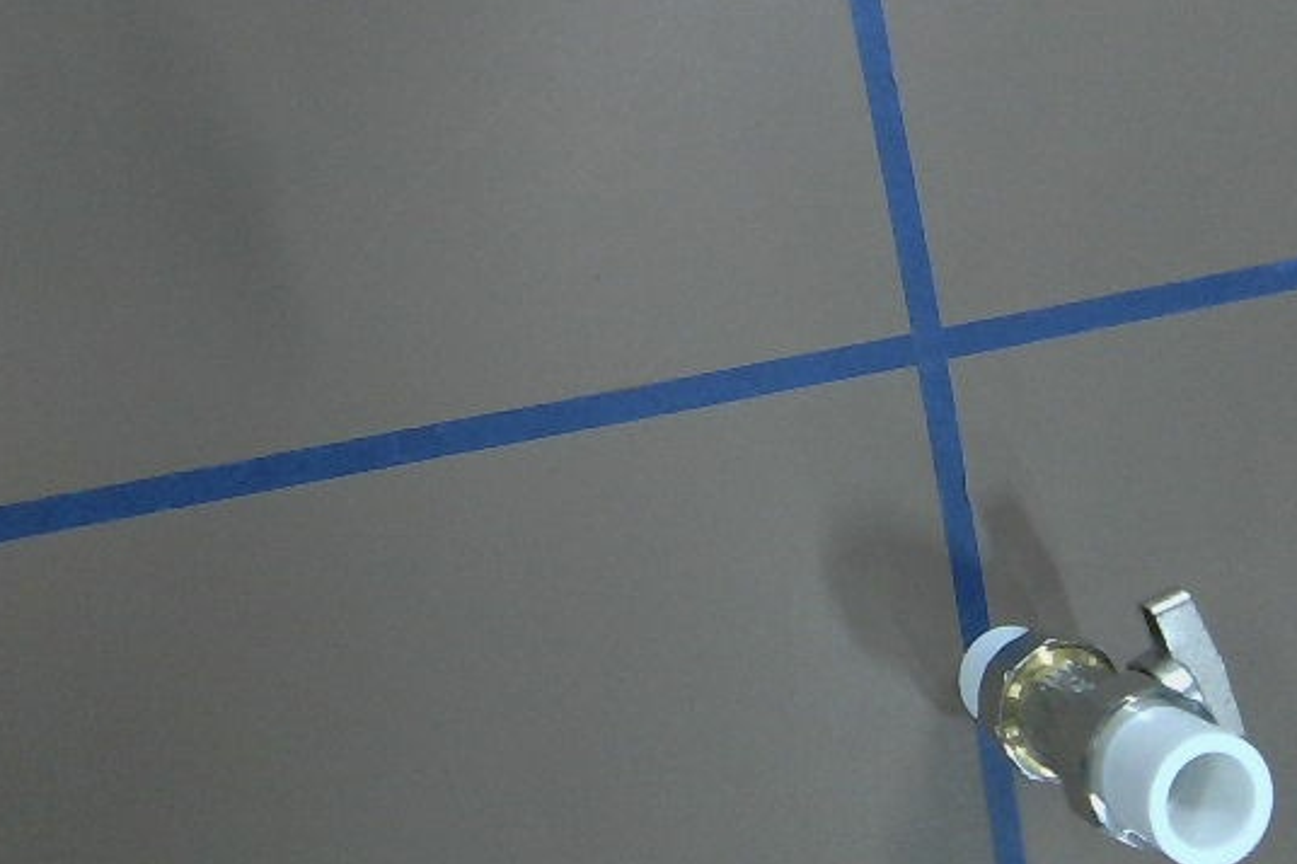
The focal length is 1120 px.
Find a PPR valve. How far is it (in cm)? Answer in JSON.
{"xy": [1150, 758], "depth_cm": 26.7}
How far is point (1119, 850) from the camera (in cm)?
36.5
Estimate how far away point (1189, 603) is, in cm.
30.9
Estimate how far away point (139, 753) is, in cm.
32.2
